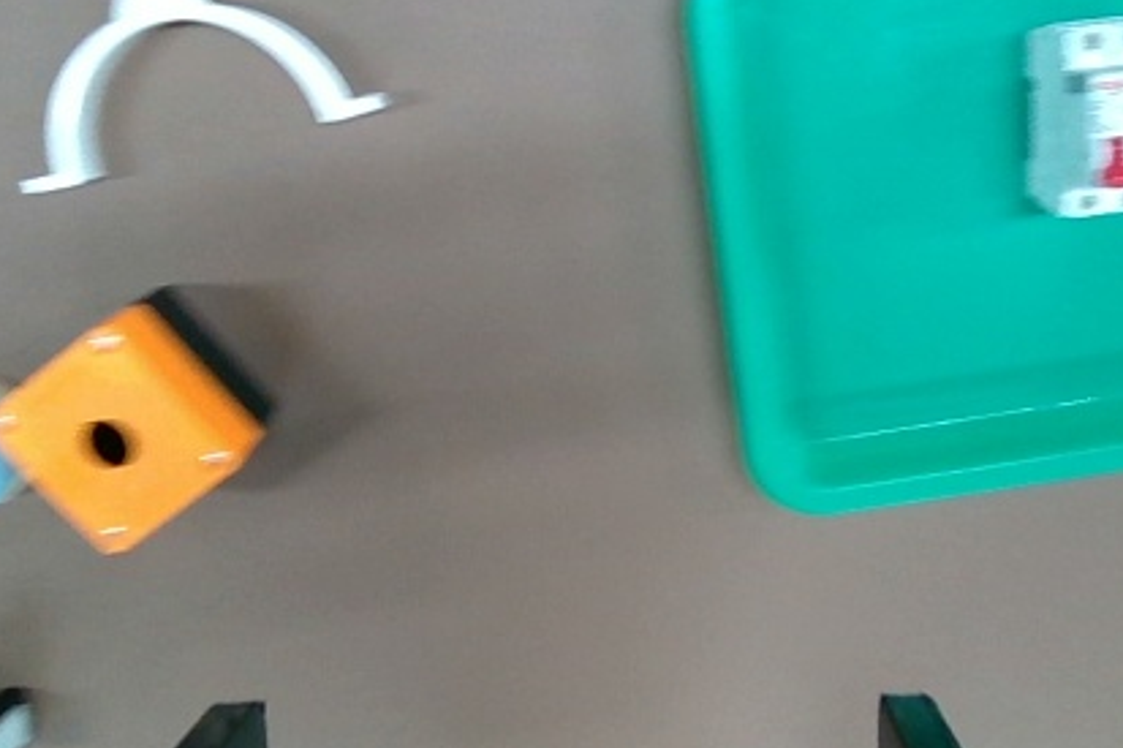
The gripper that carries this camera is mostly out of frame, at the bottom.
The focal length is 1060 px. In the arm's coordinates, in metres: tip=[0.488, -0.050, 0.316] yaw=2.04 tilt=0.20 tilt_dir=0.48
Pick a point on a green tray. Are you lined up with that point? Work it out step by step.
Green tray: at (942, 338)
Where the gripper would land: (607, 248)
Gap right in the picture ~ 0.154 m
Gap up in the picture ~ -0.046 m
Picture right, in the arm's axes = (cos(yaw), sin(yaw)) = (cos(2.04), sin(2.04)) = (-0.452, 0.892)
Picture up, in the arm's axes = (-sin(yaw), cos(yaw)) = (-0.892, -0.452)
Move = gap right * picture right + gap up * picture up = 0.154 * (-0.452, 0.892) + (-0.046) * (-0.892, -0.452) = (-0.029, 0.158) m
New position = tip + move = (0.488, -0.050) + (-0.029, 0.158) = (0.459, 0.108) m
Distance to move = sqrt((-0.029)**2 + 0.158**2) = 0.161 m
Lined up (within 0.02 m)? 0.161 >= 0.02, so no
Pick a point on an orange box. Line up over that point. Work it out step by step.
Orange box: at (142, 414)
Where the gripper would land: (607, 248)
Gap right in the picture ~ -0.188 m
Gap up in the picture ~ -0.049 m
Picture right, in the arm's axes = (cos(yaw), sin(yaw)) = (cos(2.04), sin(2.04)) = (-0.452, 0.892)
Picture up, in the arm's axes = (-sin(yaw), cos(yaw)) = (-0.892, -0.452)
Move = gap right * picture right + gap up * picture up = -0.188 * (-0.452, 0.892) + (-0.049) * (-0.892, -0.452) = (0.129, -0.146) m
New position = tip + move = (0.488, -0.050) + (0.129, -0.146) = (0.617, -0.196) m
Distance to move = sqrt(0.129**2 + (-0.146)**2) = 0.195 m
Lined up to begin with (within 0.02 m)? 0.195 >= 0.02, so no
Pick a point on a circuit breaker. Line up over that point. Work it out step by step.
Circuit breaker: at (1110, 142)
Where the gripper would land: (607, 248)
Gap right in the picture ~ 0.193 m
Gap up in the picture ~ 0.052 m
Picture right, in the arm's axes = (cos(yaw), sin(yaw)) = (cos(2.04), sin(2.04)) = (-0.452, 0.892)
Picture up, in the arm's axes = (-sin(yaw), cos(yaw)) = (-0.892, -0.452)
Move = gap right * picture right + gap up * picture up = 0.193 * (-0.452, 0.892) + 0.052 * (-0.892, -0.452) = (-0.134, 0.149) m
New position = tip + move = (0.488, -0.050) + (-0.134, 0.149) = (0.354, 0.099) m
Distance to move = sqrt((-0.134)**2 + 0.149**2) = 0.200 m
Lined up to begin with (within 0.02 m)? 0.200 >= 0.02, so no
